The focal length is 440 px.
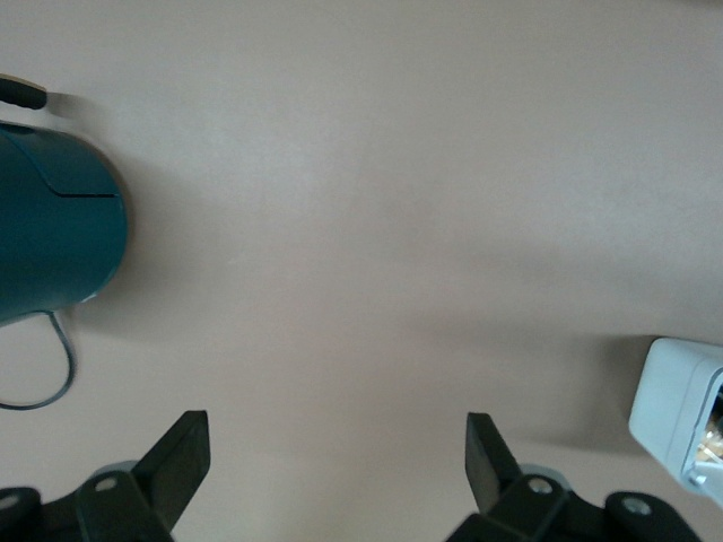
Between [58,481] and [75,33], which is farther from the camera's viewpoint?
[58,481]

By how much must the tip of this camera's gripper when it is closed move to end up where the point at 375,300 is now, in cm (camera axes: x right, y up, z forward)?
(2.4, 2.9, 41.0)

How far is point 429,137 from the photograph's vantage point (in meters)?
0.538

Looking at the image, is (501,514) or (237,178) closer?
(501,514)

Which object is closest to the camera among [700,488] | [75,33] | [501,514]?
[501,514]

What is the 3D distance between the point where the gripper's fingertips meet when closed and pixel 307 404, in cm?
45.9

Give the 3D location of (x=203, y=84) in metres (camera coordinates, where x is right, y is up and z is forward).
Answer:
(-0.200, 0.239, 0.541)

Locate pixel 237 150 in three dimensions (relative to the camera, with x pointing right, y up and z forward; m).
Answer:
(-0.161, 0.158, 0.553)

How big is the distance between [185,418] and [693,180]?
61.9cm

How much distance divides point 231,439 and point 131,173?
387 mm

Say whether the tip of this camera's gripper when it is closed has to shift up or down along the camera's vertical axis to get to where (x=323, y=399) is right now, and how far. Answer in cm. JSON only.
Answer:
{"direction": "down", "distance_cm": 10.7}

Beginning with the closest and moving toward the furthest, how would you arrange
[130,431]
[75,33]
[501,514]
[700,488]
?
[501,514] → [700,488] → [75,33] → [130,431]

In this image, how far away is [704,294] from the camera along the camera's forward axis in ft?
1.808

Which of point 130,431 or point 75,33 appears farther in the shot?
point 130,431

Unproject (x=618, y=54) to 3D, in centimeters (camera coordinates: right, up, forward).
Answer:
(29.9, 26.1, 51.1)

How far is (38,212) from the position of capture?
1.387 feet

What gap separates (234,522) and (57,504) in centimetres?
62.7

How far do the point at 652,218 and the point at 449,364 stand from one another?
1.026ft

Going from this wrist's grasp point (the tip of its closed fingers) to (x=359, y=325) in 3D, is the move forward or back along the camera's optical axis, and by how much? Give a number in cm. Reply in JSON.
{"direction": "forward", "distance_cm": 41.7}

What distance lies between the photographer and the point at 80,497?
0.103m

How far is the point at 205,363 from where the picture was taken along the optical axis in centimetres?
60.1

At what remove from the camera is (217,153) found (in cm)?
55.4

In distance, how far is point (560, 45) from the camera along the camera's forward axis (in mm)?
513

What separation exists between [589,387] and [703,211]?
26.1 centimetres

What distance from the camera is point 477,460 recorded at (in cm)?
14.8

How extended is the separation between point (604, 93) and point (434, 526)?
0.618 m

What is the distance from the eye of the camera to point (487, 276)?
1.843 ft
